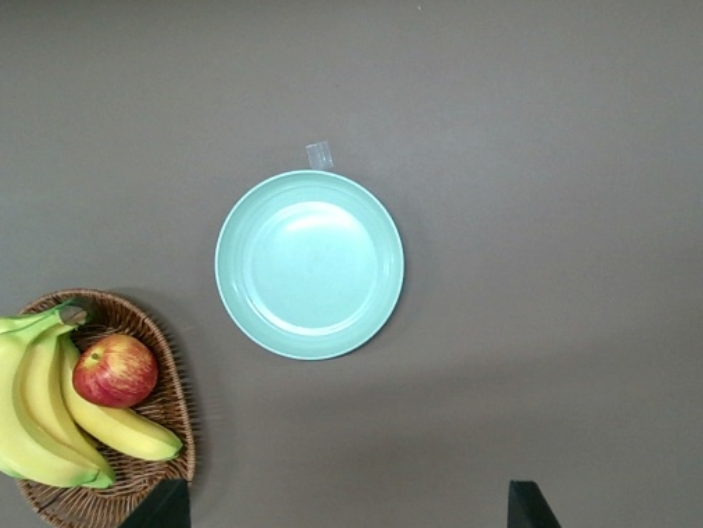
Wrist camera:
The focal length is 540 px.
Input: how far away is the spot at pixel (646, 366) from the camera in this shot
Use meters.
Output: About 0.554 meters.
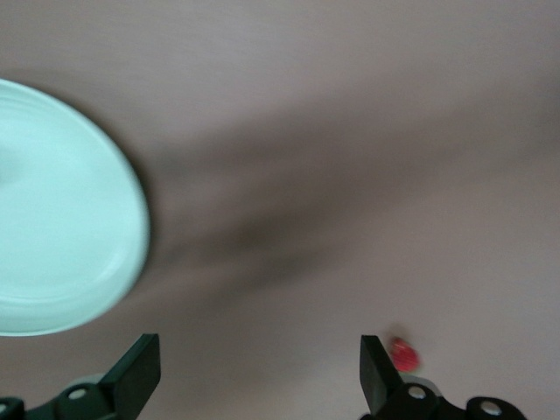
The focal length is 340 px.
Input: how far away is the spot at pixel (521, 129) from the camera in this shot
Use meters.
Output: About 0.306 meters.
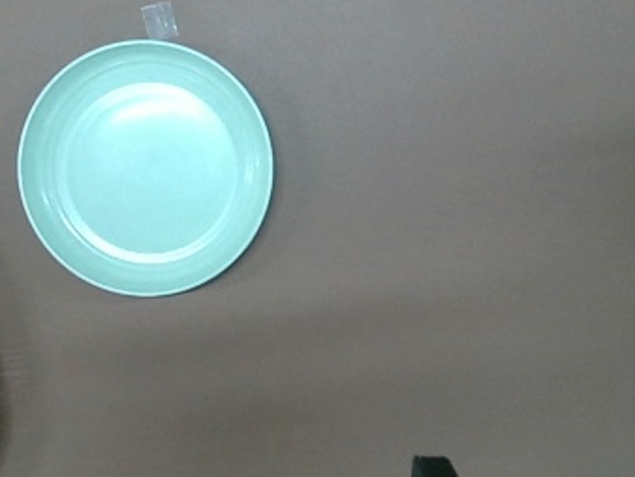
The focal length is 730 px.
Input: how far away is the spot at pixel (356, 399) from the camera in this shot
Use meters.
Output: About 0.606 meters.
